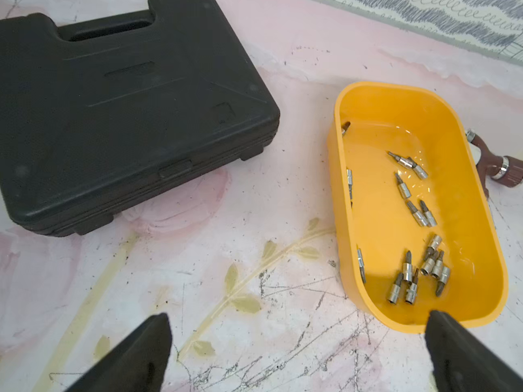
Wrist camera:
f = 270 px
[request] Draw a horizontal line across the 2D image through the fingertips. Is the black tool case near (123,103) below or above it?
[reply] Above.
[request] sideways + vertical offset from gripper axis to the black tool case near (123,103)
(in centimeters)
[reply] Left: 15.3 centimeters, then up: 3.2 centimeters.
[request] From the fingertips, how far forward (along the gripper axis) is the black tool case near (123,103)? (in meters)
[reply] Roughly 0.179 meters.
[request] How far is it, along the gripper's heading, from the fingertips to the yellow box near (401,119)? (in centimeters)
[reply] Roughly 30.0 centimeters.
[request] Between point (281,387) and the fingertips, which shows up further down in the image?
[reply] Point (281,387).
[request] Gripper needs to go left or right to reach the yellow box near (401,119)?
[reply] Right.
